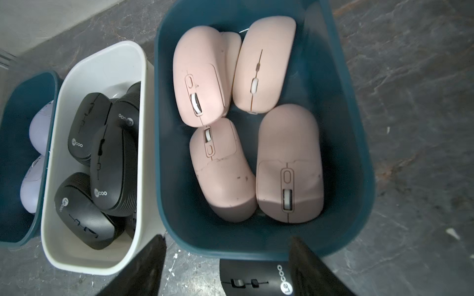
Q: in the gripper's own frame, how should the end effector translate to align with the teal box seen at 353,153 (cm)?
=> right: 8.2 centimeters, up: 3.6 centimeters
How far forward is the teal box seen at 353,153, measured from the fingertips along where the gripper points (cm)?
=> approximately 3.4 centimeters
